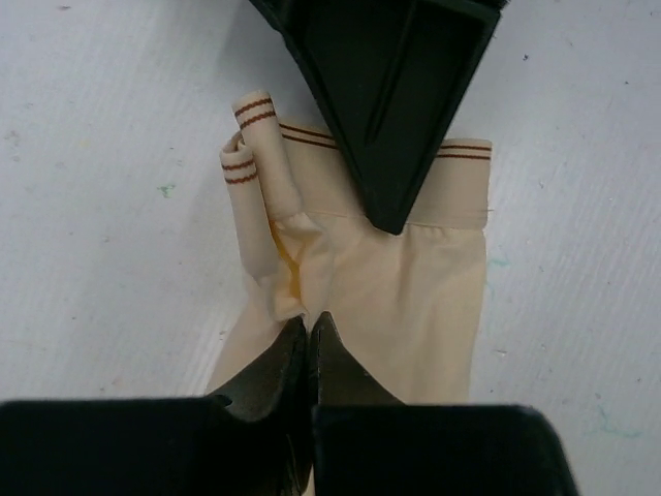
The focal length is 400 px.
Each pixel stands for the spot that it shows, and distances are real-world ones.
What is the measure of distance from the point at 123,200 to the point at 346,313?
10.7 cm

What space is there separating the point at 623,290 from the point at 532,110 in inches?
3.64

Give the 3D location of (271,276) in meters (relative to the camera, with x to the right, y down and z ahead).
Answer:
(-0.023, 0.009, 0.143)

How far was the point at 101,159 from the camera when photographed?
17.2 centimetres

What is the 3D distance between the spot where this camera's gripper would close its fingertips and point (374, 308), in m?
0.03

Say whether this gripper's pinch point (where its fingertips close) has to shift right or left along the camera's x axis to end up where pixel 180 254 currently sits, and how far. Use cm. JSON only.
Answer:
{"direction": "left", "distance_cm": 6.0}

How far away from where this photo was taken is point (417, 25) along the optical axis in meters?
0.12

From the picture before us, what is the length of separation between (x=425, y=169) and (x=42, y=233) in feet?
0.53

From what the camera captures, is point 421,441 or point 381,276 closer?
point 421,441

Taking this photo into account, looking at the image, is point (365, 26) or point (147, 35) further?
point (147, 35)

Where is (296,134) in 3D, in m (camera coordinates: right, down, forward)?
(-0.017, -0.048, 0.166)

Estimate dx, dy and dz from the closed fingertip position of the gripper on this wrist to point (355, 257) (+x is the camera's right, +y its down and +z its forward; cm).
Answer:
(1.6, -2.2, 1.6)

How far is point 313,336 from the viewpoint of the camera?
11.5cm

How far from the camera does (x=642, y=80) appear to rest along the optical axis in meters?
0.18

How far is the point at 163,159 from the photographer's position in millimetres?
173

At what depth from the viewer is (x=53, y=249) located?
6.72 inches

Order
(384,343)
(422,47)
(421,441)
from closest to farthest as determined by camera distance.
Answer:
1. (421,441)
2. (422,47)
3. (384,343)

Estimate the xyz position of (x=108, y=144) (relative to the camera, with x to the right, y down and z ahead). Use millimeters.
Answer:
(-99, -46, 172)

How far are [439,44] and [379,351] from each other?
113mm

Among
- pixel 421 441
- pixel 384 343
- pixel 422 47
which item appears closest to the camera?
pixel 421 441

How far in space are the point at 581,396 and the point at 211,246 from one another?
179 millimetres

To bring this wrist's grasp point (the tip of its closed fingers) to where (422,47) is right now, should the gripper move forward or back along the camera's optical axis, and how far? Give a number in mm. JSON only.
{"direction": "back", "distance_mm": 25}

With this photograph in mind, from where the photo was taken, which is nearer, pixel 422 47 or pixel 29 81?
pixel 422 47

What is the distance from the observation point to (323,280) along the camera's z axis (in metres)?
0.15

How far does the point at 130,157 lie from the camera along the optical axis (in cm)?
17.3

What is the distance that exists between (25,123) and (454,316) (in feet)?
0.66

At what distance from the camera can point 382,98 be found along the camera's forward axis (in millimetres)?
135
